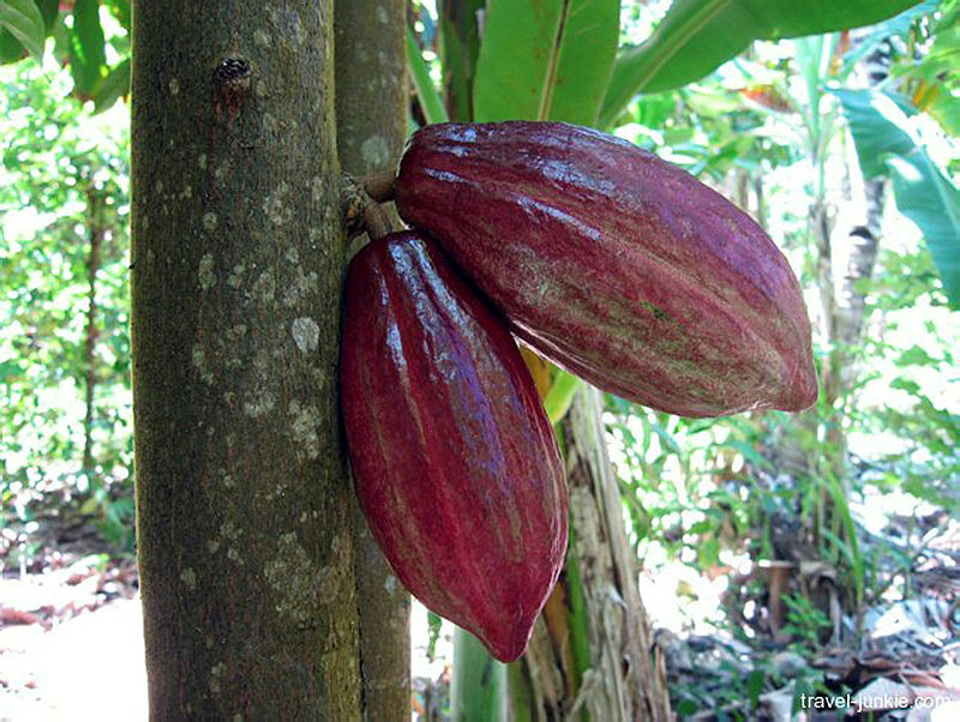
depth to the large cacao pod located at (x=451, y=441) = 53 centimetres.
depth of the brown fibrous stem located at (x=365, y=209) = 57 centimetres.
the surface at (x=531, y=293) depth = 55 centimetres.
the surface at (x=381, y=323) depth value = 55 centimetres.
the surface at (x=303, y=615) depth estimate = 52 centimetres.
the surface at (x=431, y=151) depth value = 58 centimetres.
